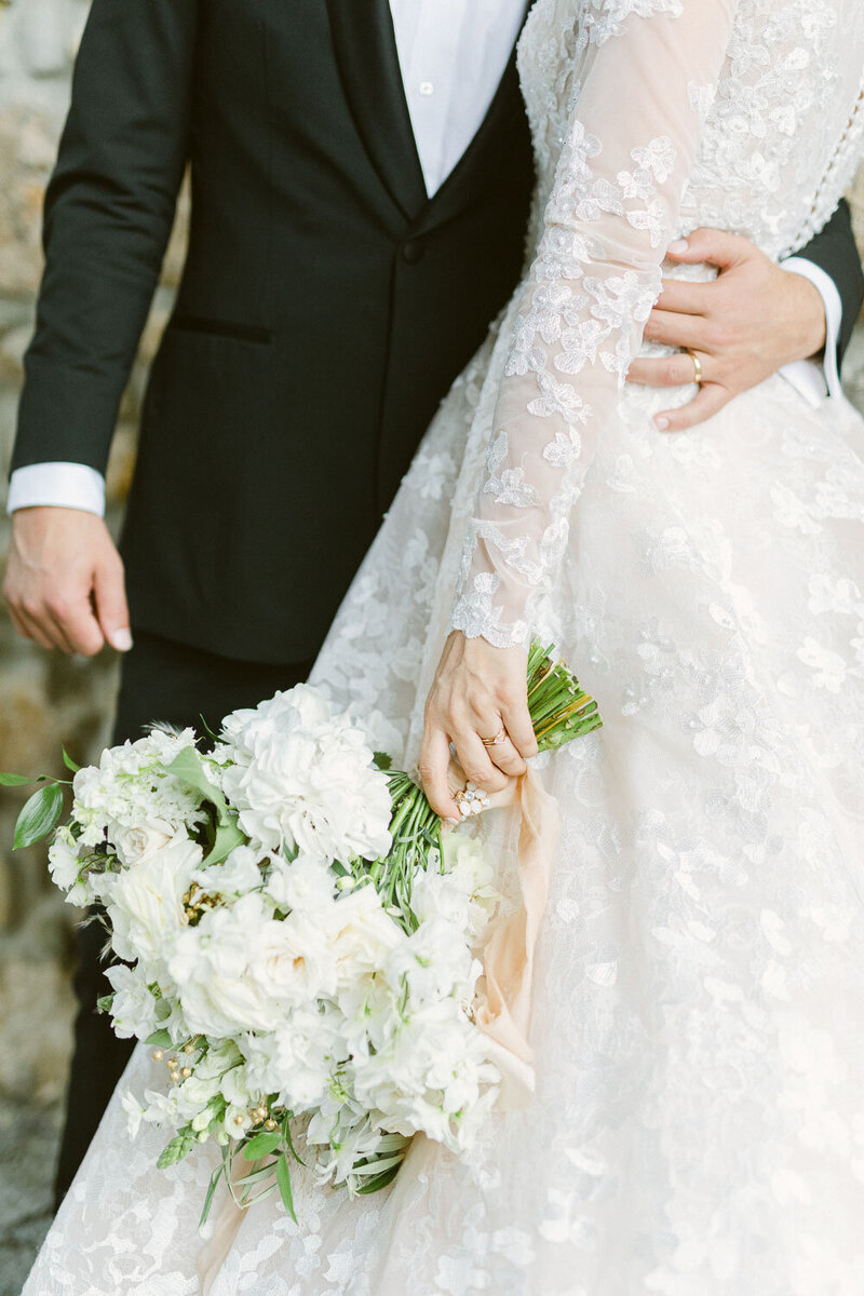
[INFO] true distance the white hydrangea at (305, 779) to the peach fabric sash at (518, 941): 0.19m.
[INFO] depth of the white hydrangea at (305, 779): 1.00m.
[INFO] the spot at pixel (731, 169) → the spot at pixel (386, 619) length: 0.45m.
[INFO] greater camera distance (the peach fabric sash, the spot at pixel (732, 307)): The spot at pixel (732, 307).
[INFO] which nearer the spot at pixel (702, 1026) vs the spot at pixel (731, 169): The spot at pixel (702, 1026).
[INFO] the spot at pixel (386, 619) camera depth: 1.28m.
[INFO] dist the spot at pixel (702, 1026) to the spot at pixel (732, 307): 0.57m.
